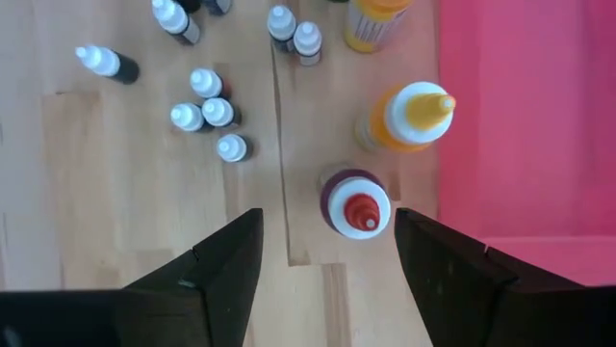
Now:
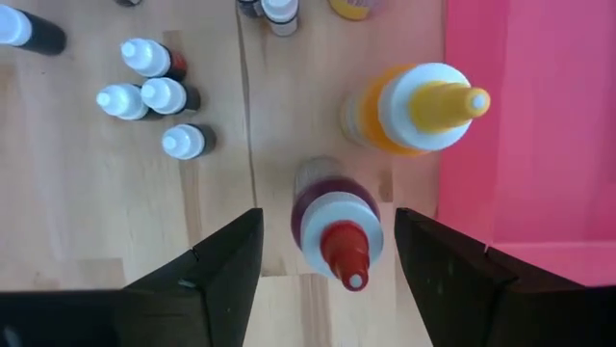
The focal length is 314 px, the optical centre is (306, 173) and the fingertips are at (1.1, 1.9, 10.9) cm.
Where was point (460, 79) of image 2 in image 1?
[438, 90]
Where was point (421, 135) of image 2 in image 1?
[415, 132]
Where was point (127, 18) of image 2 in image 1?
[187, 55]
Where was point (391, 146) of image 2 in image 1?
[395, 143]
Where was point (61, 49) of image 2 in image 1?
[135, 79]
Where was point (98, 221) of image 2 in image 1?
[154, 216]
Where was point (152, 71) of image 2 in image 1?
[210, 93]
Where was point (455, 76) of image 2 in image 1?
[435, 89]
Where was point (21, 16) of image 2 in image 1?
[113, 54]
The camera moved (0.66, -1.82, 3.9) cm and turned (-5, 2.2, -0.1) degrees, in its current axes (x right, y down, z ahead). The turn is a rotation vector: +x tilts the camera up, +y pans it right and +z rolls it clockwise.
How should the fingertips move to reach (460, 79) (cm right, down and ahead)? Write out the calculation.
Match in image 1: (438, 90)
Lens distortion: small
Corrected for the turn = (438, 90) rotated by (5, -2.2, 0.1) degrees = (428, 62)
Shift in x = 428 - 460 = -32 px
Pixels from centre = 428 - 306 = 122 px
Depth = (focal length * move right - pixels from centre * move ahead) / shift = (314 * 0.66 - 122 * 3.9) / (-32) = (207.24 - 475.8) / (-32) = -268.56 / (-32) = 8.4 cm
Right of the camera = (x - centre x) * depth / focal length = (460 - 306) * 8.4 / 314 = 4.1 cm
Down from the camera = (y - centre y) * depth / focal length = (79 - 173) * 8.4 / 314 = -2.5 cm
From the fingertips = (right, down, depth) - fingertips = (4.1, -2.5, 8.4) - (1.1, 1.9, 10.9) = (3.0, -4.4, -2.5) cm
Between the fingers? no
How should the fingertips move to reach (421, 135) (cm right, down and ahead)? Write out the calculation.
Match in image 1: (415, 132)
Lens distortion: small
Corrected for the turn = (415, 132) rotated by (5, -2.2, 0.1) degrees = (403, 105)
Shift in y = 105 - 135 = -30 px
Pixels from centre = 105 - 173 = -68 px
Depth = (focal length * move down - pixels from centre * move ahead) / shift = (314 * (-1.82) - (-68) * 3.9) / (-30) = (-571.48 - (-265.2)) / (-30) = -306.28 / (-30) = 10.2 cm
Right of the camera = (x - centre x) * depth / focal length = (421 - 306) * 10.2 / 314 = 3.7 cm
Down from the camera = (y - centre y) * depth / focal length = (135 - 173) * 10.2 / 314 = -1.2 cm
From the fingertips = (right, down, depth) - fingertips = (3.7, -1.2, 10.2) - (1.1, 1.9, 10.9) = (2.6, -3.1, -0.7) cm
Between the fingers? no
